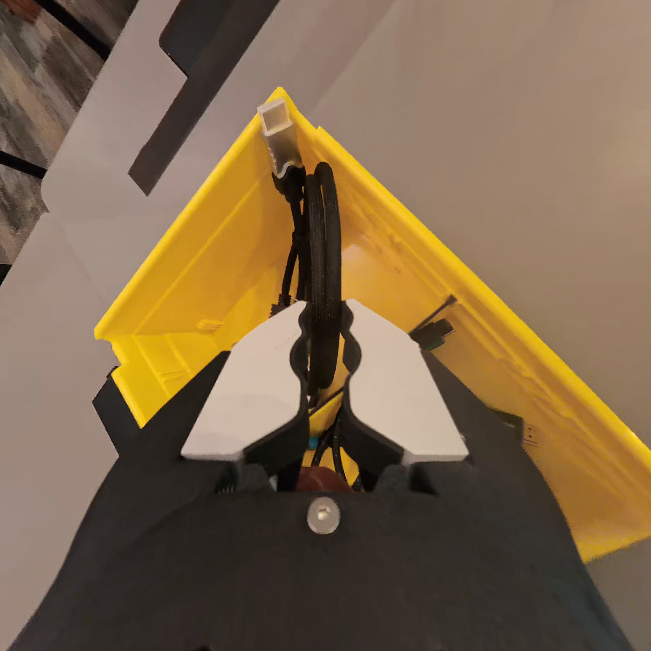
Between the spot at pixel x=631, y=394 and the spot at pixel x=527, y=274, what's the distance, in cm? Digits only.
9.8
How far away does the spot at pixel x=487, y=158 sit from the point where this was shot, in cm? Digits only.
20.3
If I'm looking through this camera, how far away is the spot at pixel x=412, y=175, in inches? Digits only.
8.7
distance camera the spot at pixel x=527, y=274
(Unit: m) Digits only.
0.195
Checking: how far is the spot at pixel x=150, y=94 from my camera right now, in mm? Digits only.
322
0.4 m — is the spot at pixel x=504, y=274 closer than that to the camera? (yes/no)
yes
